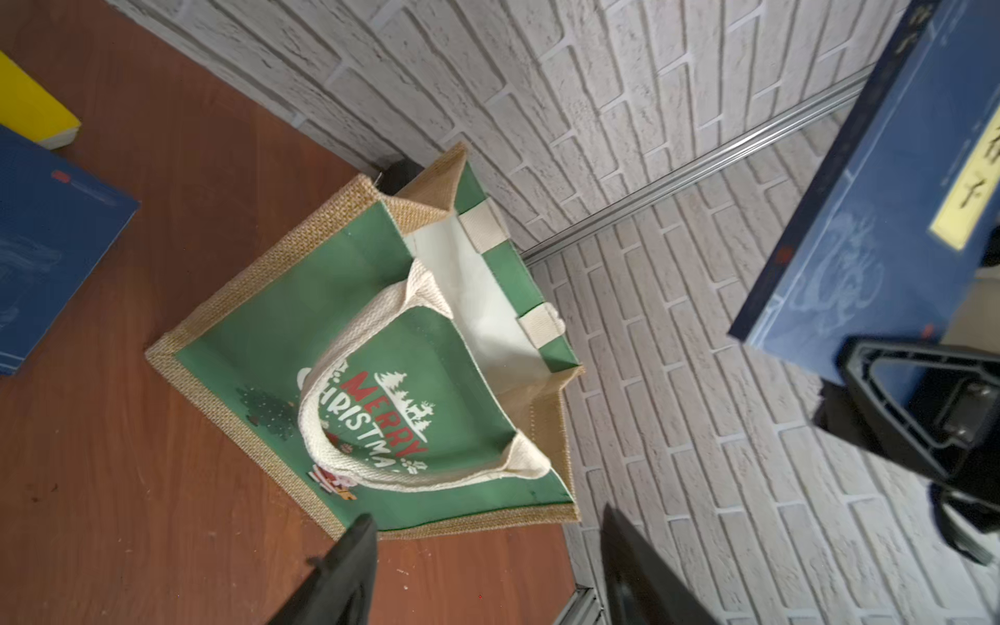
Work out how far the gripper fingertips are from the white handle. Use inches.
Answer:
5.3 inches.
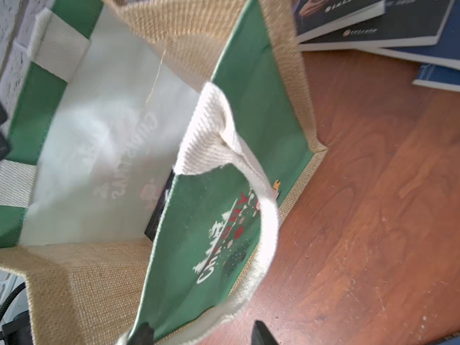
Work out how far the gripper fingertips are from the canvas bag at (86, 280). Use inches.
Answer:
7.1 inches.
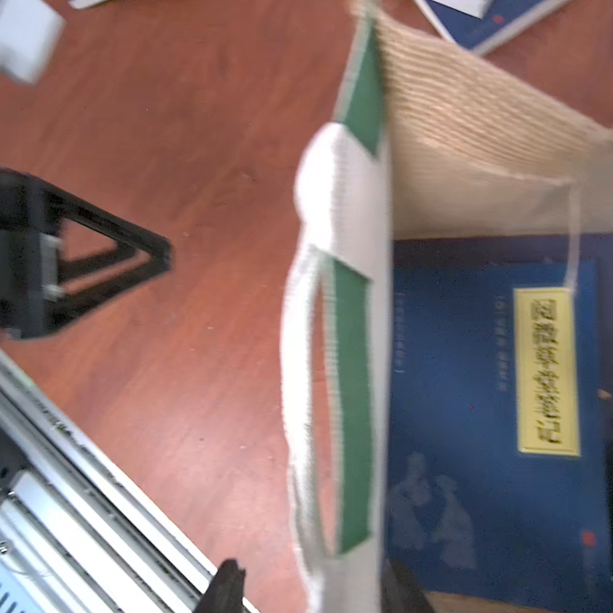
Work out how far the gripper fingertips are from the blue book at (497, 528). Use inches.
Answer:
7.2 inches.
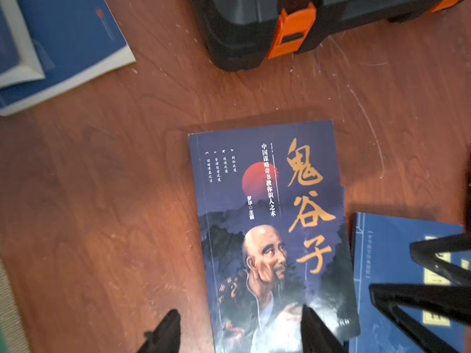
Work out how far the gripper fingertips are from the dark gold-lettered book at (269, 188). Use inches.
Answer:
5.2 inches.
